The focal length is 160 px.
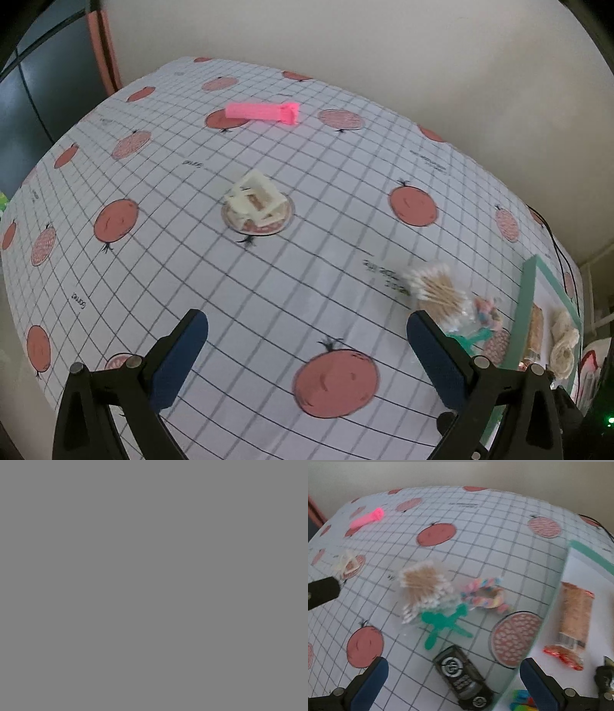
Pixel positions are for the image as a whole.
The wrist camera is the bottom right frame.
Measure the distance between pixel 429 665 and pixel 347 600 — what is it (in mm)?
188

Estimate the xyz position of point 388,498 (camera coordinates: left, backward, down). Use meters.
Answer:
(0.230, -0.432, -0.301)

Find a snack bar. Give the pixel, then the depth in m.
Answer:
(575, 615), 0.139 m

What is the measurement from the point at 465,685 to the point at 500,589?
12.2 cm

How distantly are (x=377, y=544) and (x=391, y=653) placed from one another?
23.2 cm

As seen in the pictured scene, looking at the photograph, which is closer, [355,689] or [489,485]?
[355,689]

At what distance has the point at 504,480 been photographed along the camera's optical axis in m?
0.359

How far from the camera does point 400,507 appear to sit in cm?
37.6

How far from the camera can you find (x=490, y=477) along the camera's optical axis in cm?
36.4

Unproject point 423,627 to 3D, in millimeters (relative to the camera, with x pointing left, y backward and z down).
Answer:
(48, -193, 51)

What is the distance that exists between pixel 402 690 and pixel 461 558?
20.7 centimetres

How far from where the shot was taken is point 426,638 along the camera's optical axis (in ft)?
0.607

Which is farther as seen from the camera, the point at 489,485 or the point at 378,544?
the point at 489,485

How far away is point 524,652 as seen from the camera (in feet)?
0.512

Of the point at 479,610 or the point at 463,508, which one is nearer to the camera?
the point at 479,610

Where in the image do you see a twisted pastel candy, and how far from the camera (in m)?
(486, 595), 0.196 m

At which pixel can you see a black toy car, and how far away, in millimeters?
(463,679), 128 millimeters

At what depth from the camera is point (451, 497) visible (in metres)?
0.372

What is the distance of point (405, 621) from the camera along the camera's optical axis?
0.188 meters

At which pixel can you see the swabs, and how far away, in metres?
(424, 584), 0.189 metres

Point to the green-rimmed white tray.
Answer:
(605, 558)

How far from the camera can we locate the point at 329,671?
0.159 meters
